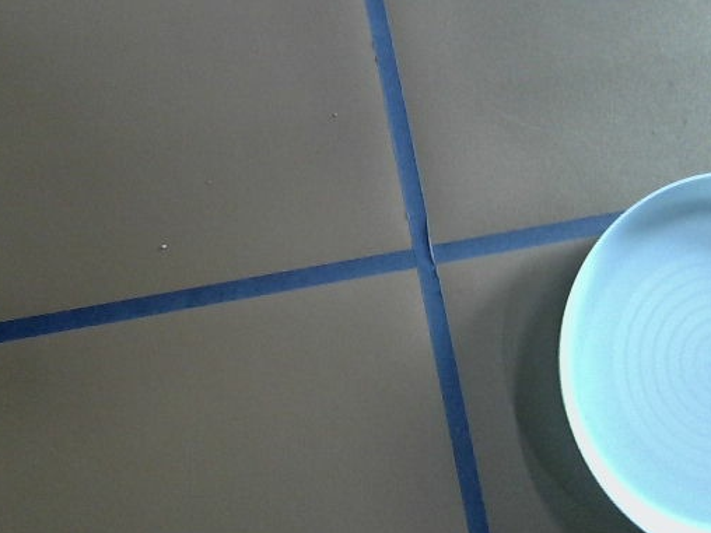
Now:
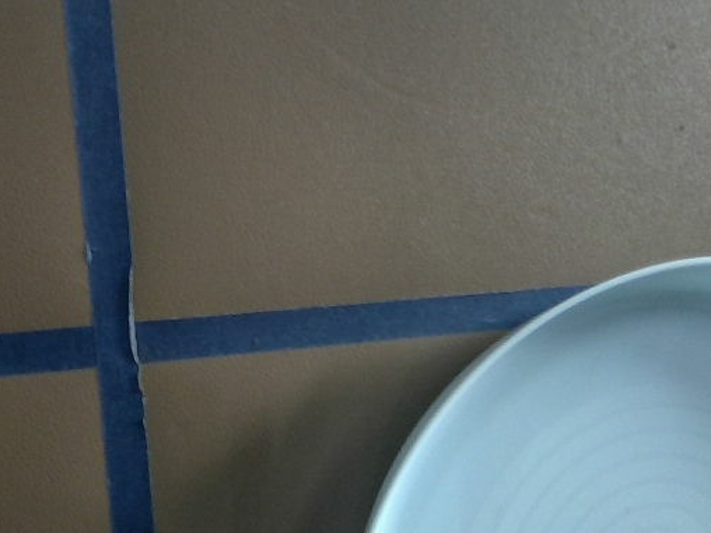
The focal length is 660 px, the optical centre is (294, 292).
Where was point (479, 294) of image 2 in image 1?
[597, 215]
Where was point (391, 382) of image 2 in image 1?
[559, 264]
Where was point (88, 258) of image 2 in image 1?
[408, 217]
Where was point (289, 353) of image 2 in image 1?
[505, 253]
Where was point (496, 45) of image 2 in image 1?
[582, 96]
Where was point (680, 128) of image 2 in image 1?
[691, 120]
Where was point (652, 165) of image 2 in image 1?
[679, 140]
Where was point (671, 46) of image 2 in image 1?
[675, 82]
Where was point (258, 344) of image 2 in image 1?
[489, 250]
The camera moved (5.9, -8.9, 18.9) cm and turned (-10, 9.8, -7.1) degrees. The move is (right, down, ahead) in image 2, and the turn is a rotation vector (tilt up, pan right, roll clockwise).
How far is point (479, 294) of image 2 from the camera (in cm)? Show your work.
In image 1: (597, 215)
Lens distortion: small
Corrected for the turn = (597, 215) rotated by (10, -9.8, 7.1) degrees = (490, 134)
Parallax in y = 134 − 294 = -160 px
Pixels from centre = 134 − 292 = -158 px
Depth = (focal length × move down − pixels from centre × move ahead) ÷ parallax = (660 × (-8.9) − (-158) × 18.9) ÷ (-160) = (-5874 − (-2986.2)) ÷ (-160) = -2887.8 ÷ (-160) = 18.0 cm
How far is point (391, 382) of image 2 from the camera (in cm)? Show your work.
In image 1: (559, 264)
Lens distortion: small
Corrected for the turn = (559, 264) rotated by (10, -9.8, 7.1) degrees = (447, 177)
Parallax in y = 177 − 382 = -205 px
Pixels from centre = 177 − 292 = -115 px
Depth = (focal length × move down − pixels from centre × move ahead) ÷ parallax = (660 × (-8.9) − (-115) × 18.9) ÷ (-205) = (-5874 − (-2173.5)) ÷ (-205) = -3700.5 ÷ (-205) = 18.1 cm
